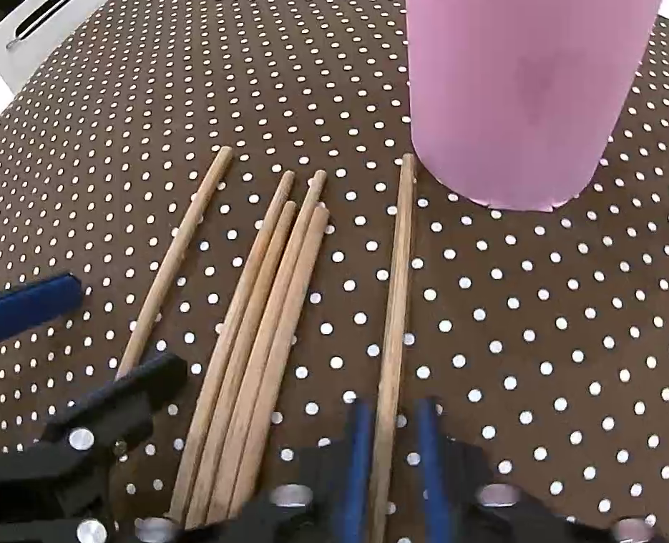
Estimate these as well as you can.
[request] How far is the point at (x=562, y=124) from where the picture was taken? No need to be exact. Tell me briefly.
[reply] 4 in from the camera.
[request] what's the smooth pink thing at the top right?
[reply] It looks like a pink cup or similar container.
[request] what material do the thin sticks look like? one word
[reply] Wood
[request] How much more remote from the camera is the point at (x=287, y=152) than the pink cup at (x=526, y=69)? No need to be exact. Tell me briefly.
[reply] Estimated 3 in.
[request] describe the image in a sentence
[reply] Several thin wooden sticks lie on a brown polka-dot cloth near a pink container, with black and blue gripper parts in the foreground.
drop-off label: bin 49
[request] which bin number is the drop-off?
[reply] bin 49
